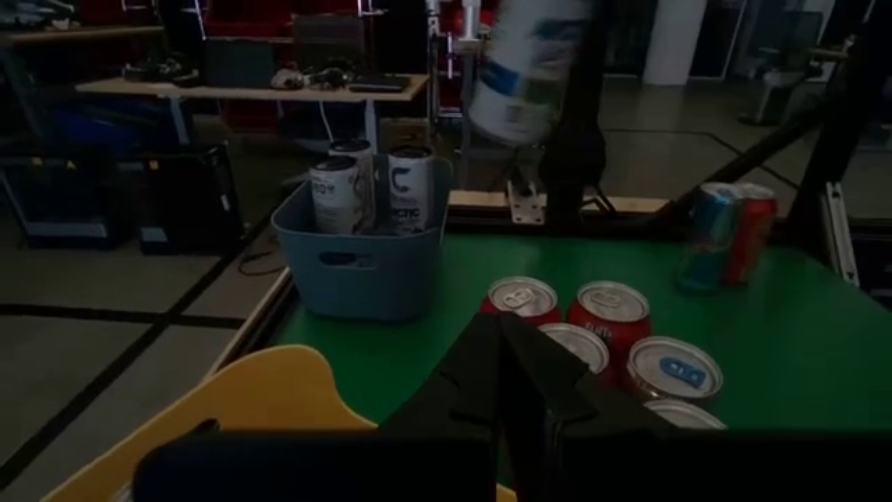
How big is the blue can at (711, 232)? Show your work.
Physical size ≈ 13.7 cm
Opposite edges: (698, 290), (724, 183)
Apparent size = sqrt((724 - 698)^2 + (290 - 183)^2) = 110 px
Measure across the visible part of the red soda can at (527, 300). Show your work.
Physical size ≈ 5.5 cm
Opposite edges: (489, 290), (558, 308)
Apparent size = sqrt((558 - 489)^2 + (308 - 290)^2) = 71 px
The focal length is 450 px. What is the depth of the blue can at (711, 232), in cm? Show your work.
Distance from the camera = focal length * physical size / apparent size = 450 * 13.7 / 110 = 56.0 cm
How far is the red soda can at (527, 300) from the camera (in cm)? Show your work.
Distance from the camera = focal length * physical size / apparent size = 450 * 5.5 / 71 = 34.9 cm
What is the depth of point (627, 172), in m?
3.490
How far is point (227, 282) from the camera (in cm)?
213.4
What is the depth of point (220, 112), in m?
3.537
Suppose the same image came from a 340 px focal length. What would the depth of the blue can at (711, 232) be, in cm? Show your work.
Distance from the camera = focal length * physical size / apparent size = 340 * 13.7 / 110 = 42.3 cm
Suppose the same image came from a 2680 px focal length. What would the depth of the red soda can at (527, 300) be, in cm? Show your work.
Distance from the camera = focal length * physical size / apparent size = 2680 * 5.5 / 71 = 207.6 cm
